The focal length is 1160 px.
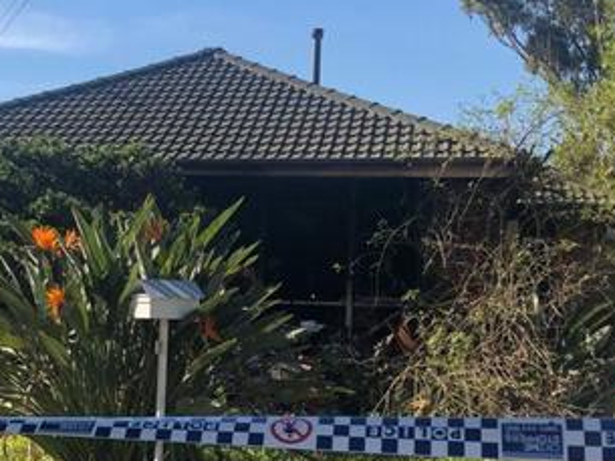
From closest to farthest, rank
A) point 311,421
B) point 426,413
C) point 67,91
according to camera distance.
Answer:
point 311,421
point 426,413
point 67,91

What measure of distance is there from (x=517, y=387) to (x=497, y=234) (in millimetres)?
2830

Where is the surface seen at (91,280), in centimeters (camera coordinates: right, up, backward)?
(-137, -32, -729)

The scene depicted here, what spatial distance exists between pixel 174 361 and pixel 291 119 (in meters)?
9.79

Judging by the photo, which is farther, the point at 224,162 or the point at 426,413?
the point at 224,162

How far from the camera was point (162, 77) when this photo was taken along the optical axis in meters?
19.4

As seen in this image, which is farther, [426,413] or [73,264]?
[426,413]

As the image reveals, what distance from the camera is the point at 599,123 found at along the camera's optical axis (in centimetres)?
1740

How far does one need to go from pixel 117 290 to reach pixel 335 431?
6.22 ft

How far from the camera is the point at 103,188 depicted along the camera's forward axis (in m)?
13.6

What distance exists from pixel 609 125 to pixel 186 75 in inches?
266

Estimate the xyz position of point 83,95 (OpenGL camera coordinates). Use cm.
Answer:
(-367, 222, -1883)

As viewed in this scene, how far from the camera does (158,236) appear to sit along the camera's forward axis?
25.9 feet

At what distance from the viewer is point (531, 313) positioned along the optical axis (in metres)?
12.3

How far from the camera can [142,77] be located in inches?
769

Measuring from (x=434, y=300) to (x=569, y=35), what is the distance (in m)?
36.3

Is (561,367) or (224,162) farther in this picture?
(224,162)

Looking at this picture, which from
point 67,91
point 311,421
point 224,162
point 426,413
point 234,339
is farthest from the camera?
point 67,91

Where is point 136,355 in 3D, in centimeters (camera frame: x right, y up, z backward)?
(-107, -79, -724)

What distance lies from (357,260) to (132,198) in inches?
125

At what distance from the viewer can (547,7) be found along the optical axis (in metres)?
48.8

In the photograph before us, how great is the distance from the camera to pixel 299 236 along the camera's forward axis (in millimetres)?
16239

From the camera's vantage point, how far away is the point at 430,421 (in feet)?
20.0
